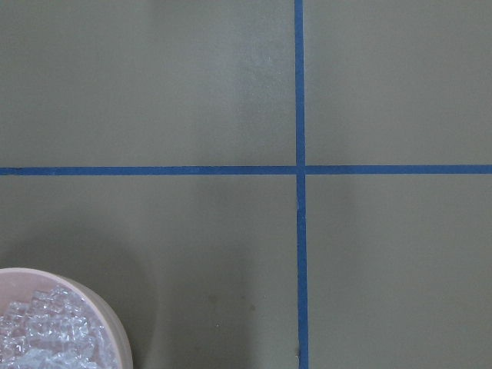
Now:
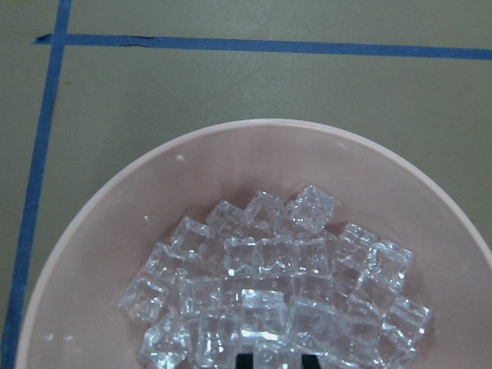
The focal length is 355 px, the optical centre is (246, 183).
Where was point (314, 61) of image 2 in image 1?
[123, 181]
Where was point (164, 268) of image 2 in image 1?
out of view
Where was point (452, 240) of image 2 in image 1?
[108, 336]
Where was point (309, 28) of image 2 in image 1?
[122, 156]
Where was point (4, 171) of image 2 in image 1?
out of view
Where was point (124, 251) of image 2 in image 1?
out of view
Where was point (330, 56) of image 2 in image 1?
[134, 177]
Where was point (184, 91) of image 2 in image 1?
[36, 206]
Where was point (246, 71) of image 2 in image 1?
[76, 191]
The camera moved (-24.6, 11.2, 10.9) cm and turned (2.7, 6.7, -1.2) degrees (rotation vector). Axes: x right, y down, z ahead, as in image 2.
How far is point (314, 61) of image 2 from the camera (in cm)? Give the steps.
Same point in image 1: (123, 181)
Lens distortion: small
Corrected for the turn = (123, 181) rotated by (-2.7, -6.7, 1.2) degrees = (74, 195)
Disparity in x = 74 - 314 = -240 px
Pixels from centre = 74 - 246 = -172 px
Depth = (focal length * move right - pixels from centre * move ahead) / disparity = (355 * (-24.6) - (-172) * 10.9) / (-240) = (-8733 - (-1874.8)) / (-240) = -6858.2 / (-240) = 28.6 cm
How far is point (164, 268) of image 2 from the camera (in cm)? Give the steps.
Same point in image 1: out of view, so can't triangulate
Depth ≈ 20.7 cm
